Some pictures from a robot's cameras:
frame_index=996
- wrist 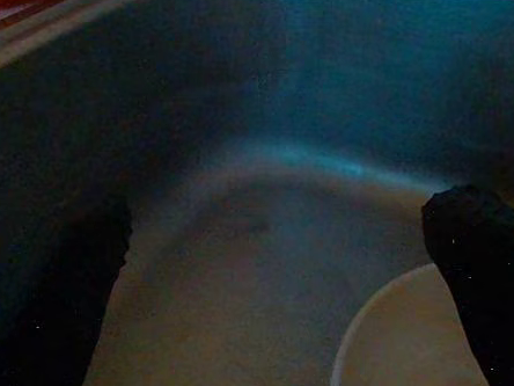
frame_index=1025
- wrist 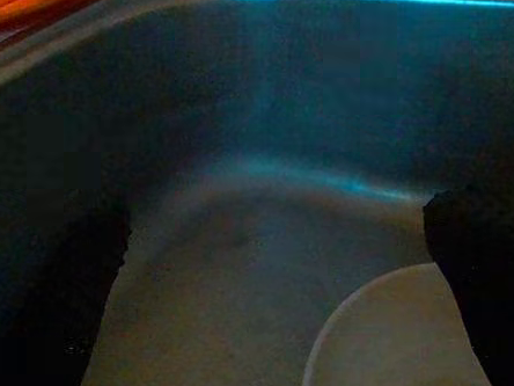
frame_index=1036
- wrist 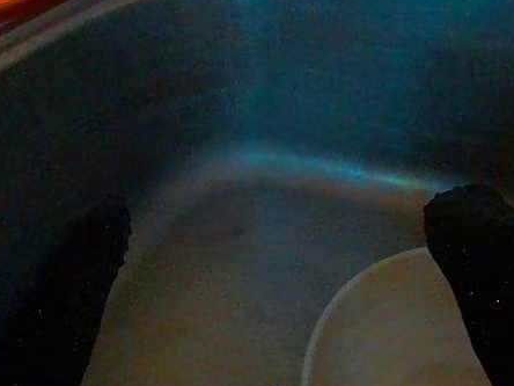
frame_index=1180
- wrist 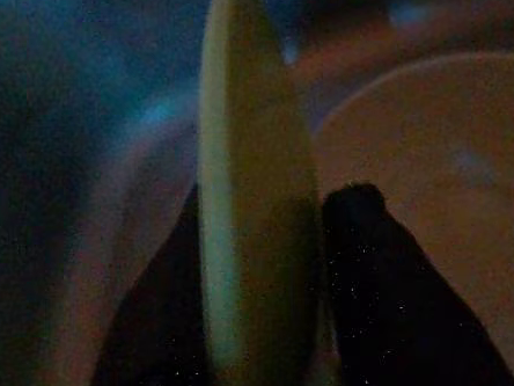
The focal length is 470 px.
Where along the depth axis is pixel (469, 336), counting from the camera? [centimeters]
6.3 centimeters
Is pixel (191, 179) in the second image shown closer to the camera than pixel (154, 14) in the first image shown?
no
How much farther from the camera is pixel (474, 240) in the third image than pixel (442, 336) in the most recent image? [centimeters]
2.3 centimeters
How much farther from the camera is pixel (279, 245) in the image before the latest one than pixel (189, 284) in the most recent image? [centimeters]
28.4 centimeters
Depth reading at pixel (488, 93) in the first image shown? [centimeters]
29.9 centimeters
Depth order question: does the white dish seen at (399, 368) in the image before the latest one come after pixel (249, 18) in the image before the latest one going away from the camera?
no
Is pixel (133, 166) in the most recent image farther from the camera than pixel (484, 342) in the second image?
yes
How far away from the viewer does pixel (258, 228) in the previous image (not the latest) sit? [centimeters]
36.2 centimeters
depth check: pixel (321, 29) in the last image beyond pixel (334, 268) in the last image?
yes
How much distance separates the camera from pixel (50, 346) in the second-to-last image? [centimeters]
6.9 centimeters
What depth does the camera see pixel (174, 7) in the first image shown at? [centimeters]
31.7 centimeters
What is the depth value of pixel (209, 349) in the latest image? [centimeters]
6.2 centimeters
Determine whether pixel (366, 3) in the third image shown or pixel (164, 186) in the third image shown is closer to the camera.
pixel (366, 3) in the third image shown
